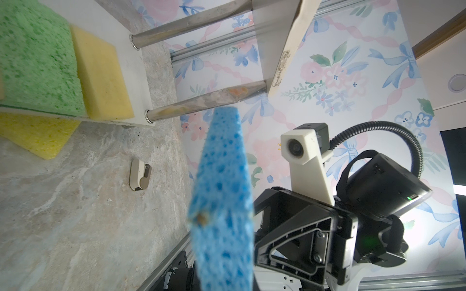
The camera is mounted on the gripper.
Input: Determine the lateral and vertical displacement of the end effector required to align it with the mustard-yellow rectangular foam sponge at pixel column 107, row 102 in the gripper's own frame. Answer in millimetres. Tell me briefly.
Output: Move the gripper 183mm to the left and 35mm up.
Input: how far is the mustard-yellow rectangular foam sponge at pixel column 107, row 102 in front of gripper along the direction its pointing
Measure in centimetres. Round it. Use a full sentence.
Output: The along-axis distance from the fingertips to the mustard-yellow rectangular foam sponge at pixel column 107, row 102 works out to 19cm.
